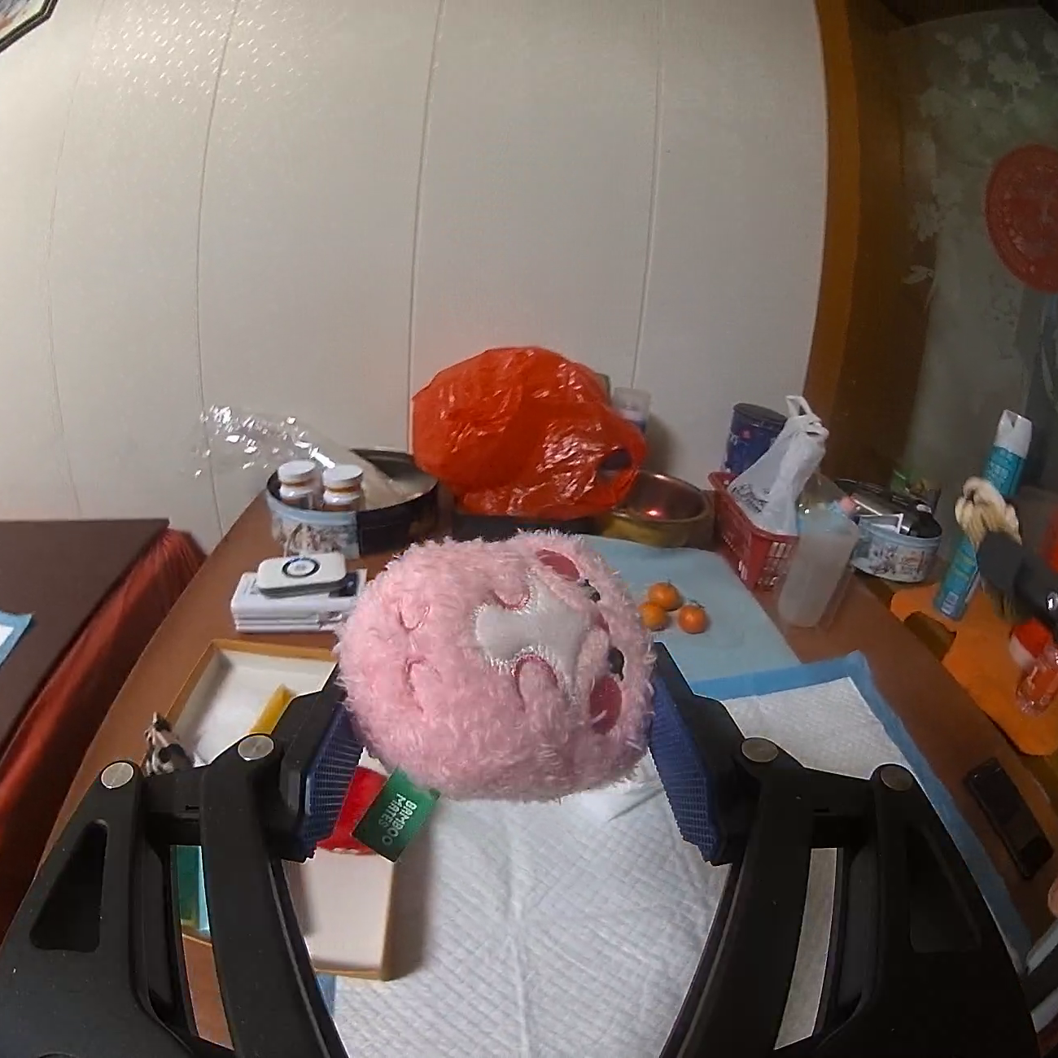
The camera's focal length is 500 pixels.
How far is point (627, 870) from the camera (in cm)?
29.1
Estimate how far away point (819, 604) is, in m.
0.538
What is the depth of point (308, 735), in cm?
8.0
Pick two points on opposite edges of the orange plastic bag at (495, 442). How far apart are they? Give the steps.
Physical span: about 32.9 cm
Opposite edges: (410, 448), (643, 433)
Span in pixels = sqrt((643 - 410)^2 + (448 - 433)^2) = 233 px
